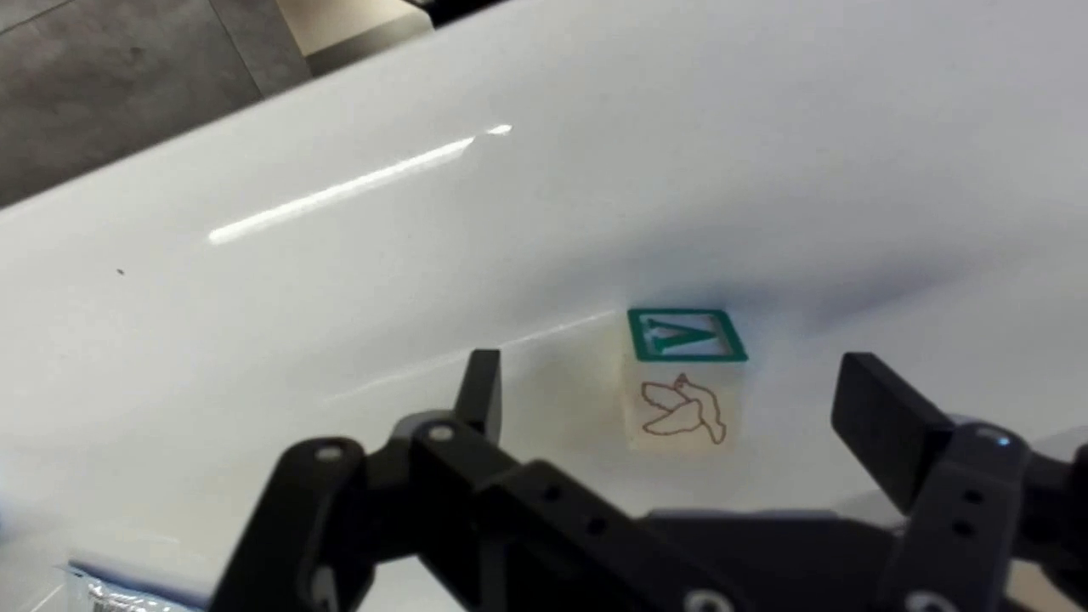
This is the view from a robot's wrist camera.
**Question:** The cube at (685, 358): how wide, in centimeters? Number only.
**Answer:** 3.1

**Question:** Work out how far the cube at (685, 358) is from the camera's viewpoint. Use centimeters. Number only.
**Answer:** 15.9

